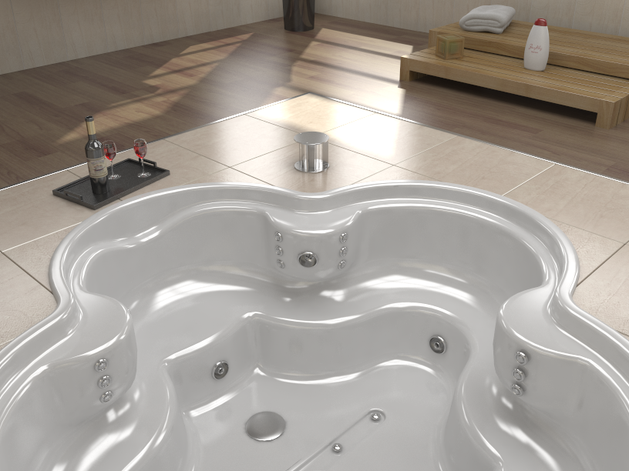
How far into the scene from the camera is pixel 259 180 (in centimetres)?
282

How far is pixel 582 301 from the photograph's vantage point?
2.04 m

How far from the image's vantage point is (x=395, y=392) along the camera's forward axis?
8.64 ft

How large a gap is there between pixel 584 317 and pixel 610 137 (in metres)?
1.59

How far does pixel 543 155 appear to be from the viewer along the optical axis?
3.03 meters

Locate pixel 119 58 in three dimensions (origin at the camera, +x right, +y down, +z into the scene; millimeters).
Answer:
(-1319, -1204, 4599)

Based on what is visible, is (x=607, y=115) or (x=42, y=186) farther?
(x=607, y=115)

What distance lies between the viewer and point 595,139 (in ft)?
10.5

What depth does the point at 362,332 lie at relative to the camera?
2680 mm

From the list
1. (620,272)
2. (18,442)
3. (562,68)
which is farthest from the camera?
(562,68)

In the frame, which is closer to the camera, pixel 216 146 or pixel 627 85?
pixel 216 146

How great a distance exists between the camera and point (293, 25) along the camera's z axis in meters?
5.25

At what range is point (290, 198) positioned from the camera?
8.72 feet

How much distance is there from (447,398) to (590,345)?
79 cm

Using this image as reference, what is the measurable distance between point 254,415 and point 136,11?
336 cm

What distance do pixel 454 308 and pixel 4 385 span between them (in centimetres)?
163

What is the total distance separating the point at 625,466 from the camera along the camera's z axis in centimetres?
170

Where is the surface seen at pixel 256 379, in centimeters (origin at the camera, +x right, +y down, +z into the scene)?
(-23, 57, 270)

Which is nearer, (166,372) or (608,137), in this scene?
(166,372)

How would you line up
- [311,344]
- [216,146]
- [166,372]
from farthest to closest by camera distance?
[216,146] → [311,344] → [166,372]

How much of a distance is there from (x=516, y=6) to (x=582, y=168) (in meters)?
2.14

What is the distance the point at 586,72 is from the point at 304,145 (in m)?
1.80

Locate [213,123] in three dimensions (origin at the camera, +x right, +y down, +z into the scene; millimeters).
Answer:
(-507, -566, 3431)
